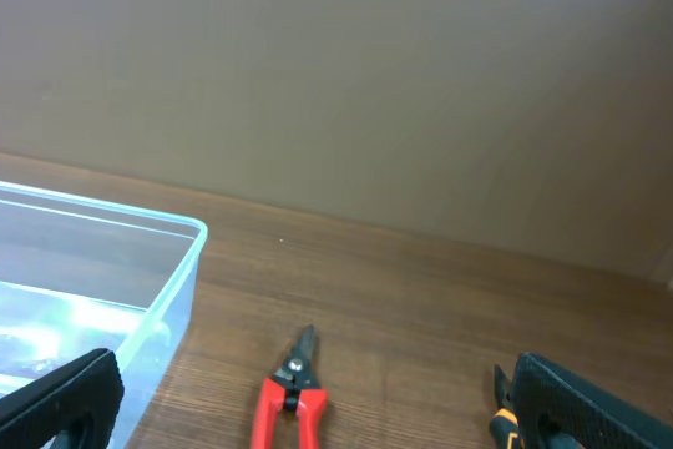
**To point the jaws dead-on at the pliers at pixel column 292, row 392, how much should they move horizontally and vertically in the tool frame, in centimeters? Format: JSON Positive means right and up.**
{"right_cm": -2.1, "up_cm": -17.3}

**what sideways move puts the gripper in line with the container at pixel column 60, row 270, in centimeters? Format: JSON Positive means right.**
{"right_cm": -23.3}

**Given the gripper's current pointing direction, how far ahead of the fingertips is the container, in centimeters? Format: JSON**
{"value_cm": 23.6}

**The pliers at pixel column 292, row 392: still ahead of the fingertips after they advance 20 centimetres in the direction they face? Format: JSON**
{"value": false}

